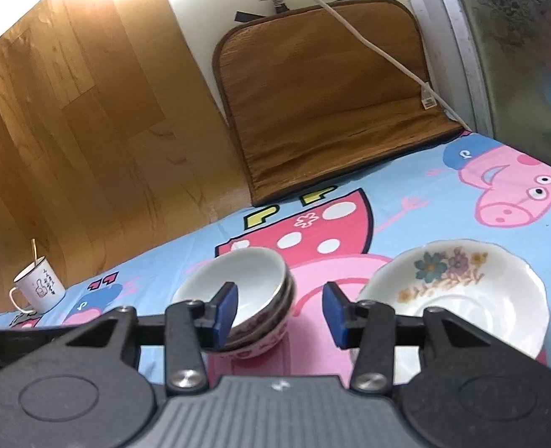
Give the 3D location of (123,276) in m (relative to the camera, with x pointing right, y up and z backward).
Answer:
(-0.248, -0.086, -0.464)

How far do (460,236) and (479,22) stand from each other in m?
0.418

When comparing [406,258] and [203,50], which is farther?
[203,50]

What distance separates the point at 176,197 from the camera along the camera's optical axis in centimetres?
56.2

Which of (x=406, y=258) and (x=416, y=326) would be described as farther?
(x=406, y=258)

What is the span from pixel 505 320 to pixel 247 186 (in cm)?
47.4

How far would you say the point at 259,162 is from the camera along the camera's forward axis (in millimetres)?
533

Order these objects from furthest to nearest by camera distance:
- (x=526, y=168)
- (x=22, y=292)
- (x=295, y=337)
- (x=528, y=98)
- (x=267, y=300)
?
(x=22, y=292) > (x=528, y=98) > (x=526, y=168) > (x=295, y=337) > (x=267, y=300)

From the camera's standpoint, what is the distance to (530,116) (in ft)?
1.215

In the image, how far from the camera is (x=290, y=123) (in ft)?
1.661

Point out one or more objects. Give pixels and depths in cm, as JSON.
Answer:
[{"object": "brown woven mat", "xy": [329, 105], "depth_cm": 49.8}]

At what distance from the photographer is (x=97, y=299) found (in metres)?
0.426

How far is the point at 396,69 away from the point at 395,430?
1.883 ft

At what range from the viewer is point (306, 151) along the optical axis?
20.62 inches

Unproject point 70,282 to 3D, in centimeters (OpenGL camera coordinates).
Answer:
(-43.7, -12.8, -55.7)

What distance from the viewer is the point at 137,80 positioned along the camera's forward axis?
0.459m

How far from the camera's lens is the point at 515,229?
208 mm

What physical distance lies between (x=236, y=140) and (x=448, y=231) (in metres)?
0.385
